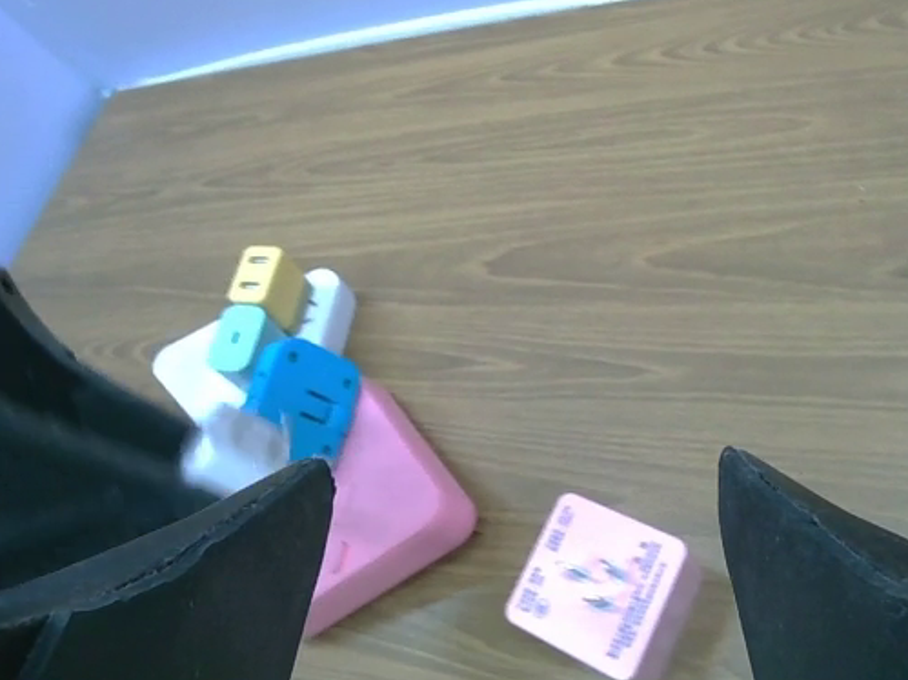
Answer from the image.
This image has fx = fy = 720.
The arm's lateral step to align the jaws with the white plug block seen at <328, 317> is 13.4 centimeters left.
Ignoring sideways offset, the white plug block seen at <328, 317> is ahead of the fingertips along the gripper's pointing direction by 24.6 centimeters.
